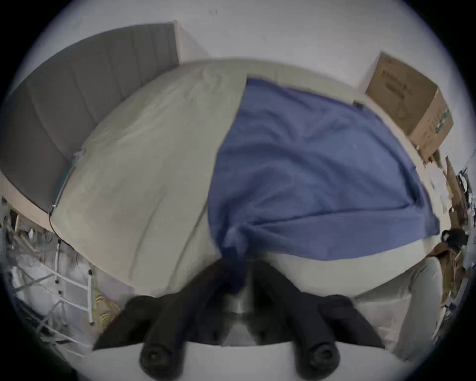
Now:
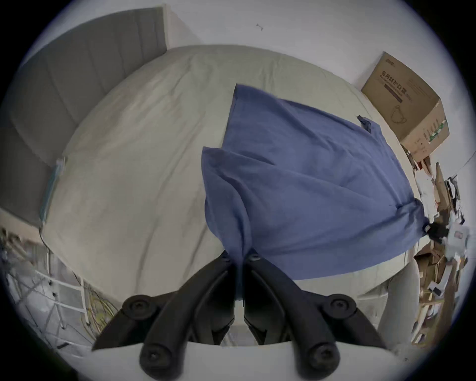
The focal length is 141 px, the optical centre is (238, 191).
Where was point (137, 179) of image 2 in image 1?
[151, 161]
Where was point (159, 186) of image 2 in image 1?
[171, 166]
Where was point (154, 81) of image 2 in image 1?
[169, 88]
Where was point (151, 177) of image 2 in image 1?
[164, 159]
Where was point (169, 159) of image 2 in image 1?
[183, 145]
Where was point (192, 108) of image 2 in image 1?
[205, 106]
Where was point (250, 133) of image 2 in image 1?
[257, 124]
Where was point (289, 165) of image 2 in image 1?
[296, 149]
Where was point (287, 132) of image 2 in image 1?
[292, 123]
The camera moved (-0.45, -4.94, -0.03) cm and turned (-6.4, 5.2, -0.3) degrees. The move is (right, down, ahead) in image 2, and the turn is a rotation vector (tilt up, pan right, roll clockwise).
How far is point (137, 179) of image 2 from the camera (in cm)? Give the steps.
Same point in image 1: (151, 161)
Lens distortion: too large to triangulate
Estimated depth ≈ 16.9 cm
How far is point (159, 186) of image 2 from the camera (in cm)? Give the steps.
Same point in image 1: (171, 166)
Lens distortion: too large to triangulate
Estimated depth ≈ 17.0 cm
